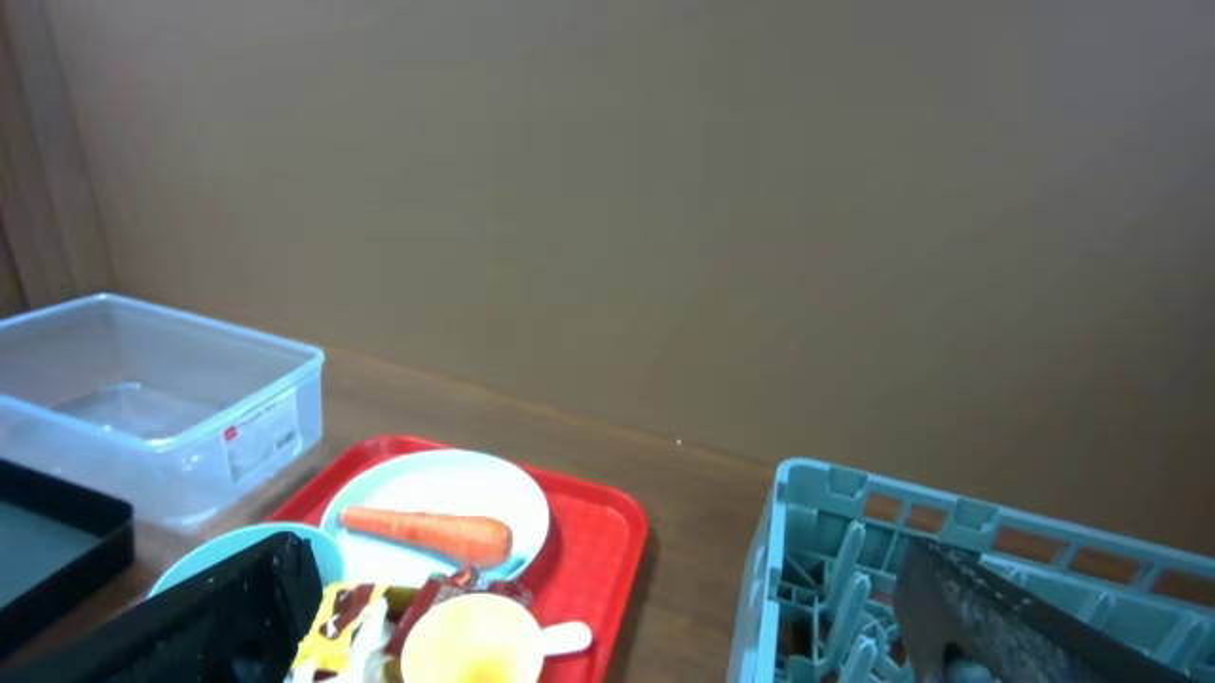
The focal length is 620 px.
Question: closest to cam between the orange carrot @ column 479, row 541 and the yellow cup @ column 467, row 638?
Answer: the yellow cup

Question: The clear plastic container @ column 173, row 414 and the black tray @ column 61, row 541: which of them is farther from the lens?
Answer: My answer is the clear plastic container.

